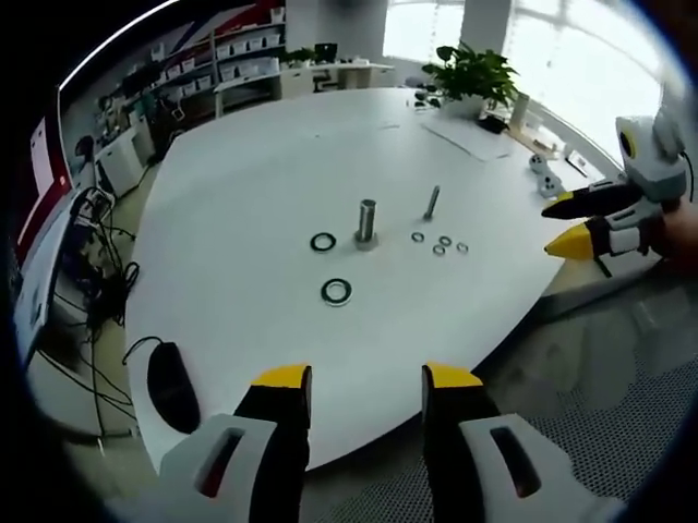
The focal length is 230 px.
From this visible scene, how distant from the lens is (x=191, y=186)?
0.397 m

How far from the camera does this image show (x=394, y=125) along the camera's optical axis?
1.980 ft

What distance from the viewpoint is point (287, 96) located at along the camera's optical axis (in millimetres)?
2196

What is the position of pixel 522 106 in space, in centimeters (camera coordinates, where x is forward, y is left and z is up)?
(74.0, -79.1, 79.7)

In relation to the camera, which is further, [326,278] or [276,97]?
[276,97]

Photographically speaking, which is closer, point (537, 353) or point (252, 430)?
point (252, 430)

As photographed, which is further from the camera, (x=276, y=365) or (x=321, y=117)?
(x=321, y=117)

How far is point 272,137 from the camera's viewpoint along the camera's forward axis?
1.742ft

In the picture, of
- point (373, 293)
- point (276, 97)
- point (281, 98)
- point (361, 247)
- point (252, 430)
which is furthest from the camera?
point (276, 97)

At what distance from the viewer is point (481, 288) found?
0.922ft

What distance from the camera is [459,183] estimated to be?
426 mm

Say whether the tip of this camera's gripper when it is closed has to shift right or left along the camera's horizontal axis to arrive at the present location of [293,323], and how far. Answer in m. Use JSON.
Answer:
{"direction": "left", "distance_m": 0.076}

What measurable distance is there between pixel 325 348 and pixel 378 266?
122mm

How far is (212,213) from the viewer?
34.3cm

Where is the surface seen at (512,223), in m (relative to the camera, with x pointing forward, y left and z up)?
(0.368, -0.278, 0.079)

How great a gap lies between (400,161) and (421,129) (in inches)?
10.42

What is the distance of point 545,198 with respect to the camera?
0.452m

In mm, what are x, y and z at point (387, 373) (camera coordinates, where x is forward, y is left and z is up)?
(216, -23, -109)

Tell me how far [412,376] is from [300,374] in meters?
0.159

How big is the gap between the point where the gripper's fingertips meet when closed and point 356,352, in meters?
0.111

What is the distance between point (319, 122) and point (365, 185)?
385mm

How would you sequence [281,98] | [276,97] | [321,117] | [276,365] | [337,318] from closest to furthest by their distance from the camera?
1. [276,365]
2. [337,318]
3. [321,117]
4. [281,98]
5. [276,97]

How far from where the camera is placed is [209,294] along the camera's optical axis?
0.830 feet

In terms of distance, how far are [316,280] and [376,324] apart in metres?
0.089

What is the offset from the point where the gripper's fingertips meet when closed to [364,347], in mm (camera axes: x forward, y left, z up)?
(108, -3, -35)

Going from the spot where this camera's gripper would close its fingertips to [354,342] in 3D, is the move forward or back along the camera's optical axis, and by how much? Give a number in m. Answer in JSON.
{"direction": "forward", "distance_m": 0.110}

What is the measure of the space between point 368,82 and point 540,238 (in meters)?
3.323
